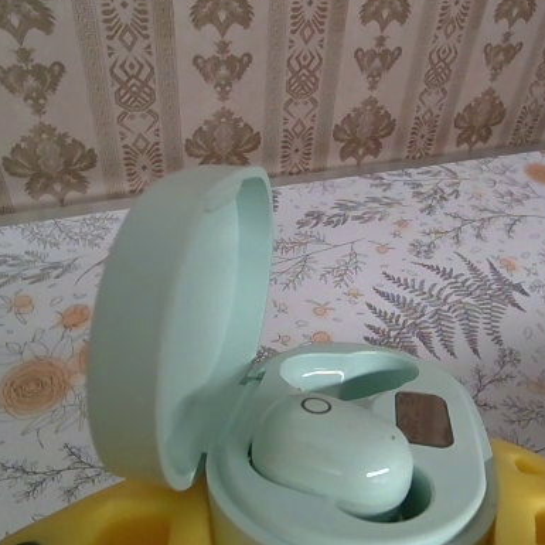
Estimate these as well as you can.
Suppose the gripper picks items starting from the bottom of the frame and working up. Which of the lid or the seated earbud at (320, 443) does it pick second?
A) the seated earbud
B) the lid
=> B)
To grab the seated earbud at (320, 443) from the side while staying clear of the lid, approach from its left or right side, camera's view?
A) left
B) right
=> B)
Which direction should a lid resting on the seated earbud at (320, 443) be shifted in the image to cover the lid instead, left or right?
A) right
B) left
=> B)
